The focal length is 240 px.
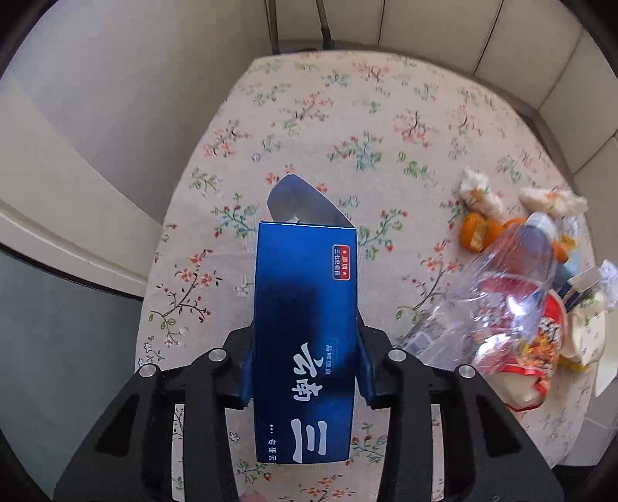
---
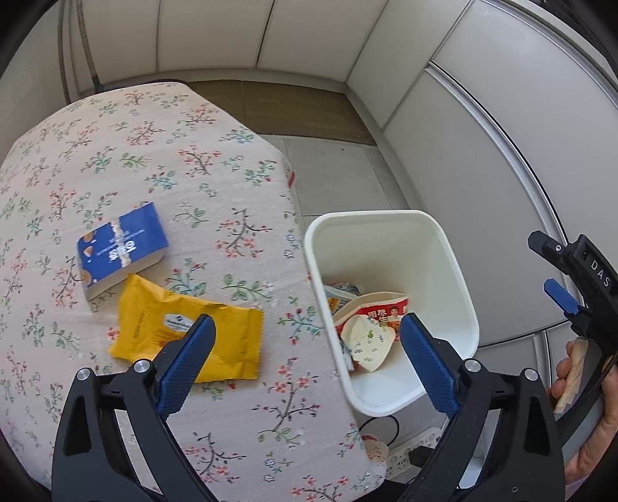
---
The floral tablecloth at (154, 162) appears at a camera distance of 23 cm.
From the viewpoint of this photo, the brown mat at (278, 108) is 76 cm away.
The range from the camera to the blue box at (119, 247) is 16 cm.
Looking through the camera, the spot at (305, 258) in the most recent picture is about 24 cm away.
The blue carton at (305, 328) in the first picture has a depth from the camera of 8 cm.
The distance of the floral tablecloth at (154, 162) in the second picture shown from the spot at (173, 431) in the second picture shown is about 28 cm.
